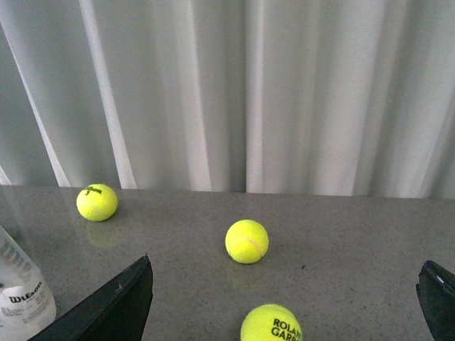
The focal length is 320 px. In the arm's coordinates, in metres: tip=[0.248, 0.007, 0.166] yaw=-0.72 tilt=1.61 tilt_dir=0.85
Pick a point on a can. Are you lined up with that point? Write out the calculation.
Can: pixel (17, 292)
Going straight down, the gripper lands: below the picture
Gap right in the picture ≈ -0.270 m
Gap up in the picture ≈ 0.176 m
Picture right, in the arm's axes = (cos(yaw), sin(yaw)) = (cos(-0.72), sin(-0.72)) = (0.752, -0.659)
Picture up, in the arm's axes = (-sin(yaw), cos(yaw)) = (0.659, 0.752)
Move = gap right × picture right + gap up × picture up = -0.270 × (0.752, -0.659) + 0.176 × (0.659, 0.752) = (-0.087, 0.310) m
New position = tip + move = (0.248, 0.007) + (-0.087, 0.310) = (0.161, 0.317) m
Distance to move = √((-0.087)² + 0.310²) = 0.322 m
Lined up (within 0.02 m)? 0.322 ≥ 0.02, so no
